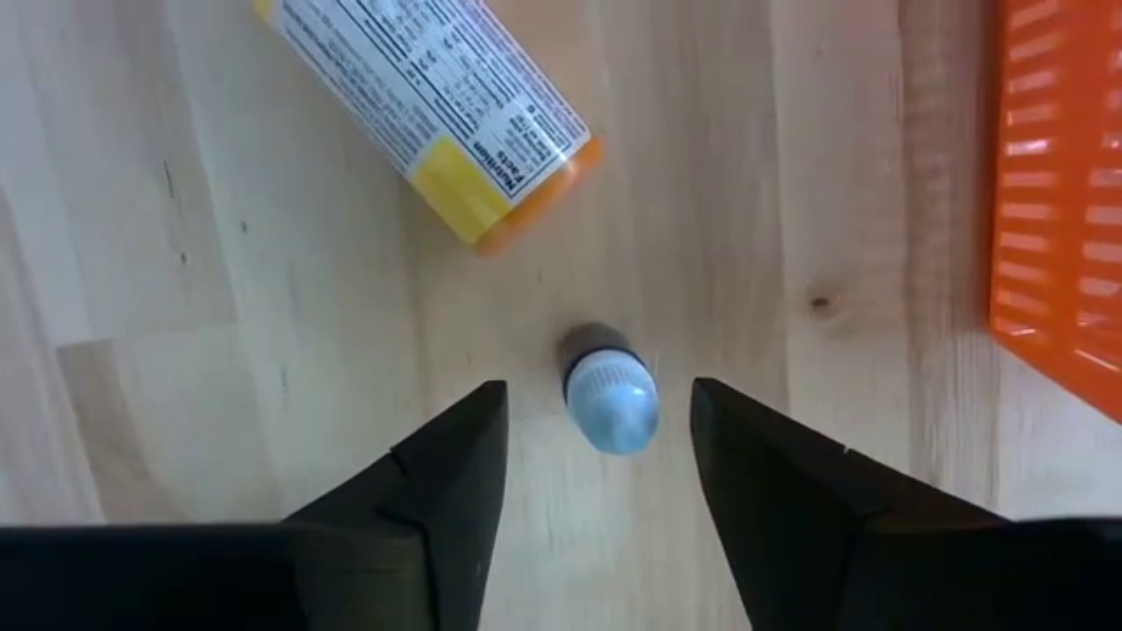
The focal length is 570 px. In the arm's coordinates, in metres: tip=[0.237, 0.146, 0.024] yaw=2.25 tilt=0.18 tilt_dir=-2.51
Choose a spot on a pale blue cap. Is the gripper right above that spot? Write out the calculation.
Pale blue cap: at (610, 395)
Spot straight below the gripper: (612, 408)
Error right in the image ≈ -0.001 m
Error up in the image ≈ 0.003 m
Image right, in the arm's axes = (cos(yaw), sin(yaw)) = (cos(2.25), sin(2.25)) = (-0.628, 0.778)
Image up, in the arm's axes = (-sin(yaw), cos(yaw)) = (-0.778, -0.628)
Move = error right * image right + error up * image up = -0.001 * (-0.628, 0.778) + 0.003 * (-0.778, -0.628) = (-0.002, -0.003) m
Target = tip + move = (0.237, 0.146) + (-0.002, -0.003) = (0.235, 0.143) m
Length of the move = sqrt((-0.002)^2 + (-0.003)^2) = 0.004 m
Lined up (within 0.02 m)? 0.004 < 0.02, so yes
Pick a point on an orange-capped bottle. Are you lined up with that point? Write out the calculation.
Orange-capped bottle: at (430, 106)
Spot straight below the gripper: (612, 408)
Error right in the image ≈ -0.033 m
Error up in the image ≈ 0.055 m
Image right, in the arm's axes = (cos(yaw), sin(yaw)) = (cos(2.25), sin(2.25)) = (-0.628, 0.778)
Image up, in the arm's axes = (-sin(yaw), cos(yaw)) = (-0.778, -0.628)
Move = error right * image right + error up * image up = -0.033 * (-0.628, 0.778) + 0.055 * (-0.778, -0.628) = (-0.022, -0.060) m
Target = tip + move = (0.237, 0.146) + (-0.022, -0.060) = (0.215, 0.086) m
Length of the move = sqrt((-0.022)^2 + (-0.060)^2) = 0.064 m
Lined up (within 0.02 m)? 0.064 >= 0.02, so no
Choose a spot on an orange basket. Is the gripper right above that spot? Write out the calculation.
Orange basket: at (1061, 209)
Spot straight below the gripper: (612, 408)
Error right in the image ≈ 0.093 m
Error up in the image ≈ 0.038 m
Image right, in the arm's axes = (cos(yaw), sin(yaw)) = (cos(2.25), sin(2.25)) = (-0.628, 0.778)
Image up, in the arm's axes = (-sin(yaw), cos(yaw)) = (-0.778, -0.628)
Move = error right * image right + error up * image up = 0.093 * (-0.628, 0.778) + 0.038 * (-0.778, -0.628) = (-0.088, 0.048) m
Target = tip + move = (0.237, 0.146) + (-0.088, 0.048) = (0.149, 0.194) m
Length of the move = sqrt((-0.088)^2 + 0.048^2) = 0.100 m
Lined up (within 0.02 m)? 0.100 >= 0.02, so no
